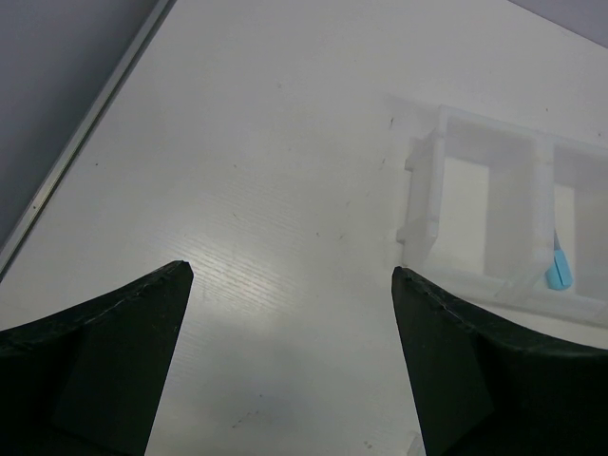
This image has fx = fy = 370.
measured distance point (146, 34) to point (226, 253) (centimetres): 27.8
point (146, 34) depth (from camera) (centimetres): 43.3
point (477, 201) range from camera (centimetres): 44.5
point (226, 253) camera range (centimetres): 38.5
depth to point (368, 299) (centimetres): 39.7
farther one between point (300, 377) and point (444, 204): point (444, 204)
point (35, 104) distance from viewpoint (centimetres): 36.8
